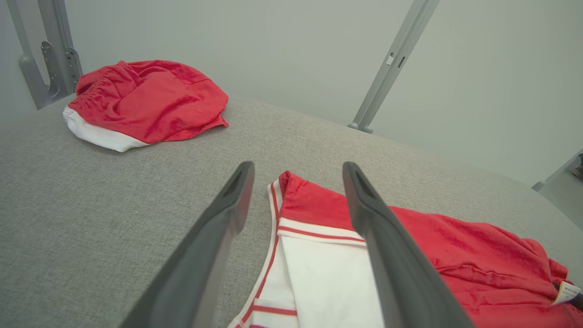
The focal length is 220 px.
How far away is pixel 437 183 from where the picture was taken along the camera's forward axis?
1.248 ft

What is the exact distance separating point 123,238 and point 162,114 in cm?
15.3

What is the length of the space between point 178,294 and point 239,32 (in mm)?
656

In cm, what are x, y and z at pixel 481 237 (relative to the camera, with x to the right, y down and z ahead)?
(24.4, 10.4, 27.7)

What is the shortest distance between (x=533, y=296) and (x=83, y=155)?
516 millimetres

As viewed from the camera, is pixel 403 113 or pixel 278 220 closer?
pixel 278 220

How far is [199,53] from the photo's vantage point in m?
0.619

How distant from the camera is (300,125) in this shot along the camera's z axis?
1.303 ft

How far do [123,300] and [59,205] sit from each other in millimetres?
105

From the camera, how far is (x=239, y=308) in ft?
0.550

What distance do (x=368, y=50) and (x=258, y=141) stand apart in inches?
18.95

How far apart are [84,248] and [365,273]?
0.788 ft

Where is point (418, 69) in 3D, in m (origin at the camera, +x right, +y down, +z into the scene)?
(0.376, -0.261, 0.652)

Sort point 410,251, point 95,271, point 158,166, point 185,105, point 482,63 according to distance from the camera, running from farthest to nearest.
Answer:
point 482,63, point 185,105, point 158,166, point 95,271, point 410,251

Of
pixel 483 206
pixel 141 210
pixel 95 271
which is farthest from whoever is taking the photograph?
pixel 483 206

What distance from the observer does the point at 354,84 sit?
67.8cm

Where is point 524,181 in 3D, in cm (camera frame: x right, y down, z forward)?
(103.4, 11.0, 94.3)

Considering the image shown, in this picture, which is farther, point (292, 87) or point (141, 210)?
point (292, 87)

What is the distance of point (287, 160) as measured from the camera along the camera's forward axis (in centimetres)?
30.7

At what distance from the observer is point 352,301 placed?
18.8 centimetres

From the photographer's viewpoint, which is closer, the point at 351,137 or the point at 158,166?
the point at 158,166

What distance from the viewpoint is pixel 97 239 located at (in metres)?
0.170

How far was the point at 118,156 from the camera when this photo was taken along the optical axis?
0.767 ft
